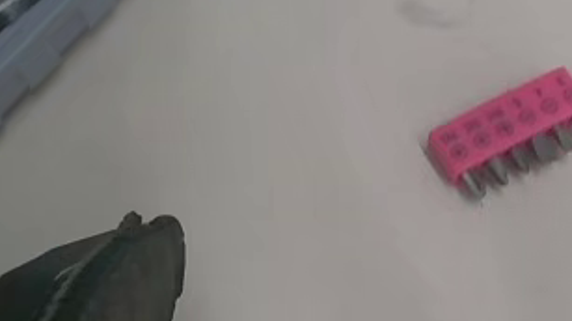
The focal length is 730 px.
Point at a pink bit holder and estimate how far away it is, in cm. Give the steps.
Pixel: (518, 131)
Opposite edges: (495, 99), (531, 169)
Apparent size = √((531 - 495)² + (169 - 99)²) = 79 px
Real size ≈ 2.3 cm
Depth = focal length · real size / apparent size = 730 · 2.3 / 79 = 21.3 cm
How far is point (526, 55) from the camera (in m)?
0.23
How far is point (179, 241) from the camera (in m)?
0.10
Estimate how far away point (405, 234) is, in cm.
20.4
